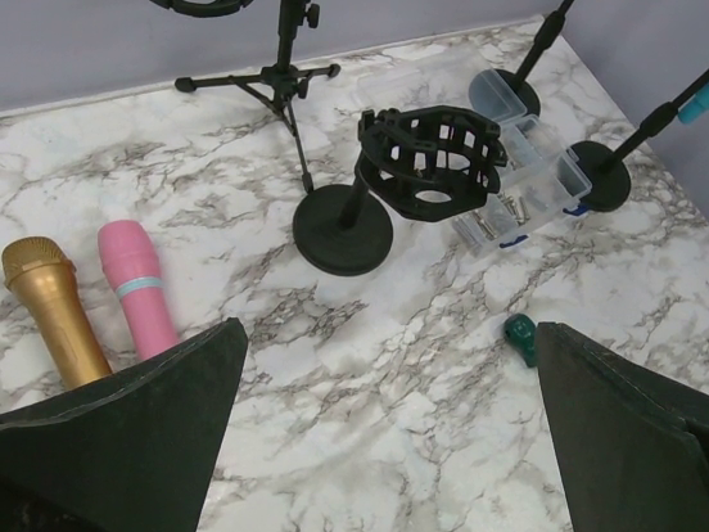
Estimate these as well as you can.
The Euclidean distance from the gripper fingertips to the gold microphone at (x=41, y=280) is 15.4 in.
